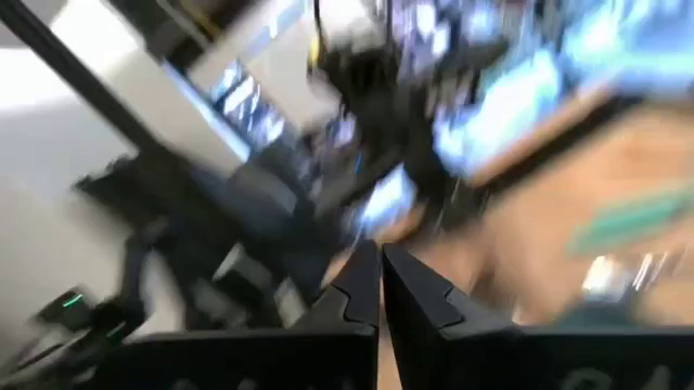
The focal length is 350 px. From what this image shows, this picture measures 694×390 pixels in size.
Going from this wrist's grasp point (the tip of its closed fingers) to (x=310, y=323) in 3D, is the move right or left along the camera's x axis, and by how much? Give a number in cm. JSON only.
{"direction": "left", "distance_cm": 1.8}

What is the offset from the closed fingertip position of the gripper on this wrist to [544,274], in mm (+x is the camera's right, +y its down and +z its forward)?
(240, 87, 349)

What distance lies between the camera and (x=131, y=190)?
2700 mm

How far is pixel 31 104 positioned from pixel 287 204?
2.007 m

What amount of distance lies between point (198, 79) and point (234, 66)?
35.8cm

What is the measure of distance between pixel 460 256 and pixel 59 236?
9.136 ft

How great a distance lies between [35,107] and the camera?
97.15 inches

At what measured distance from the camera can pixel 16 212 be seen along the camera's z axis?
2.260 metres

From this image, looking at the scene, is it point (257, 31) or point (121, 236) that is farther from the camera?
point (257, 31)

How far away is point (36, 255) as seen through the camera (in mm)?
2348

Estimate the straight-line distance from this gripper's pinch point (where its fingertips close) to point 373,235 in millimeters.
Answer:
764

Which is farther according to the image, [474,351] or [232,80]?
[232,80]

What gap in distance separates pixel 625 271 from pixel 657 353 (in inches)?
17.77

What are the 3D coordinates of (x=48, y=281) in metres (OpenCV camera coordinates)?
(-2.115, 0.599, 2.405)

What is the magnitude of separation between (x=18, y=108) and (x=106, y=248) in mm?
1112

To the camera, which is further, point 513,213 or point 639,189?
point 513,213

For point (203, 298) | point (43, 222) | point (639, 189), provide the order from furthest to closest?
point (43, 222), point (203, 298), point (639, 189)

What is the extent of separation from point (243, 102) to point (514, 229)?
129.10 inches

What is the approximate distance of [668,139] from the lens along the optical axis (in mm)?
496

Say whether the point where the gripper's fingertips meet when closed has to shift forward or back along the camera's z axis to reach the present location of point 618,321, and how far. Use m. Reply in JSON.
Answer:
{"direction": "forward", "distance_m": 0.184}

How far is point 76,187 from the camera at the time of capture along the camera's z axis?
246.0 centimetres

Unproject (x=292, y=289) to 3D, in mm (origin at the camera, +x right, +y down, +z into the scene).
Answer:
(-126, 196, 722)

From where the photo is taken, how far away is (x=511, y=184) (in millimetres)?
644

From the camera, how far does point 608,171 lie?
52.4cm

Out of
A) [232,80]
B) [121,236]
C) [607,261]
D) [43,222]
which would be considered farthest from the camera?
[232,80]

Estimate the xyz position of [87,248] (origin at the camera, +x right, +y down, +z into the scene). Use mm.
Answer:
(-1826, 370, 2382)

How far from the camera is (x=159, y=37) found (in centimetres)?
307.1
